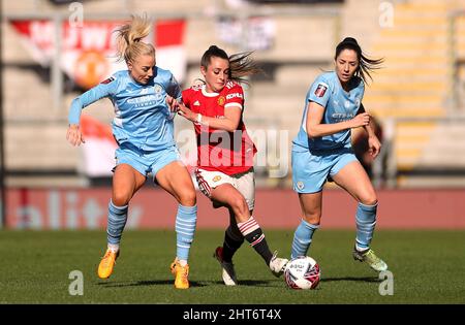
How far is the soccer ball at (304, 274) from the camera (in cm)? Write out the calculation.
Edges: (283, 273), (320, 272)
Real size ~ 29.4 cm
Apparent size = sqrt((320 - 283)**2 + (273 - 272)**2) = 37 px
Focal length ~ 2250 px
Distance = focal length * real size / apparent size = 2250 * 29.4 / 37 = 1787.8 cm
